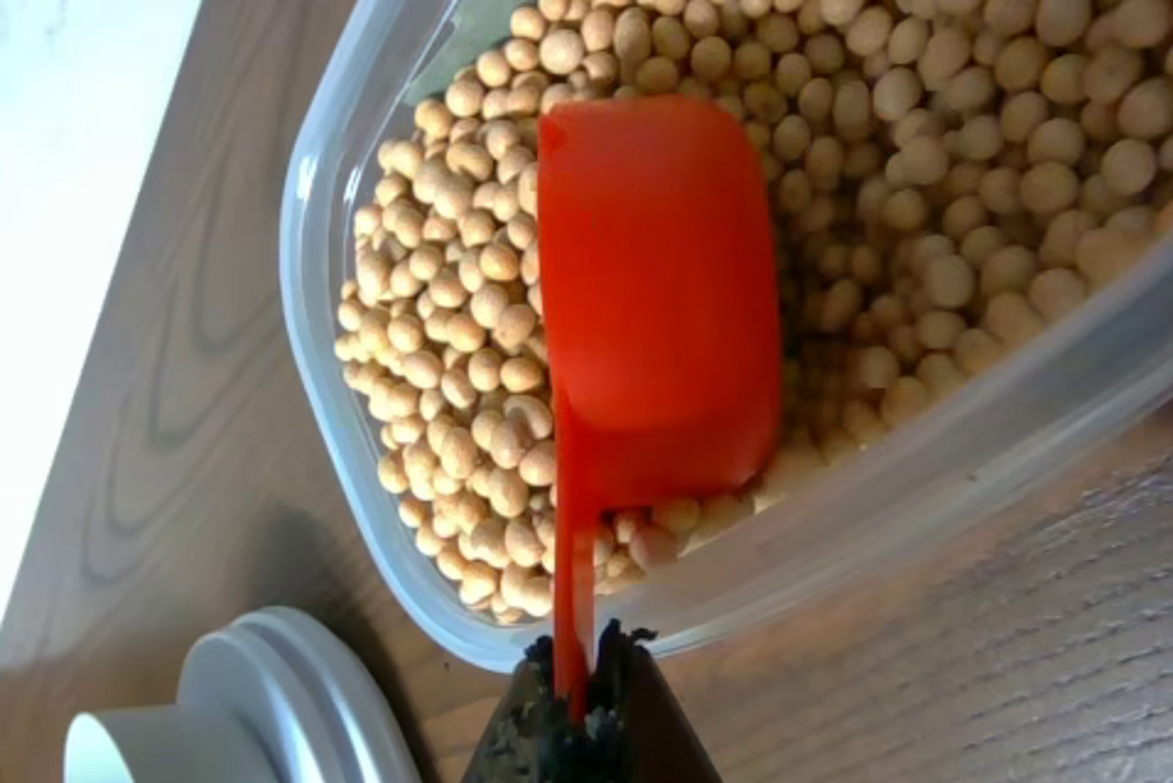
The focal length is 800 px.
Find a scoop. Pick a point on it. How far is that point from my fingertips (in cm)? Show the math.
Where the fingertips would meet: at (561, 725), depth ~ 9.5 cm
Scoop: at (656, 229), depth ~ 10.3 cm
Ahead = object depth - fingertip depth = 10.3 - 9.5 = 0.8 cm
Right of the fingertips ~ 1.2 cm
Down from the fingertips ~ -6.1 cm
Distance = sqrt(ahead**2 + right**2 + down**2) = sqrt(0.8**2 + 1.2**2 + (-6.1)**2) = 6.3 cm
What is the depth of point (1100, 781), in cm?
13.8
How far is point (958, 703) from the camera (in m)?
0.154
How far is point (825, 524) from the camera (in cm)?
9.6
